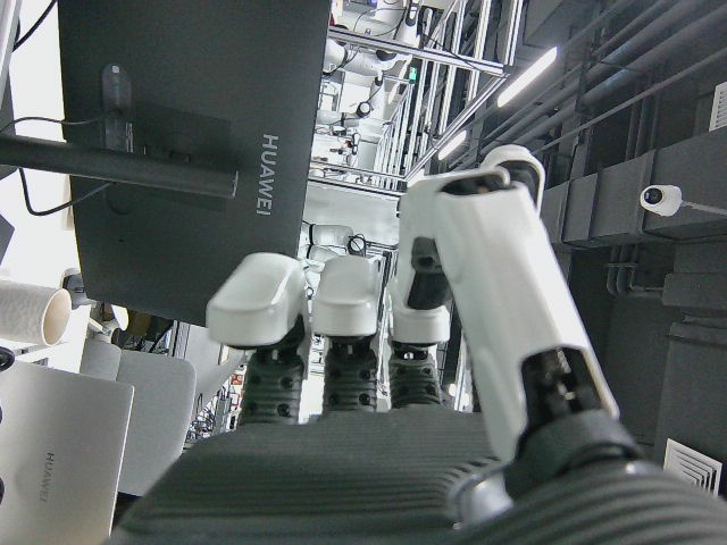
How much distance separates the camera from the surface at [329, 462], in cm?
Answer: Approximately 10 cm.
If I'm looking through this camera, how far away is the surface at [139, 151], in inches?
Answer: Approximately 27 in.
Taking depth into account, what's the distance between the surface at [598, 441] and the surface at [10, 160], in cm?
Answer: Approximately 67 cm.
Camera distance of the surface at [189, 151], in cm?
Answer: Approximately 66 cm.
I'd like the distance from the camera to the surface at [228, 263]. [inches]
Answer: Approximately 29 in.
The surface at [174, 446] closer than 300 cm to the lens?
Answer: Yes.
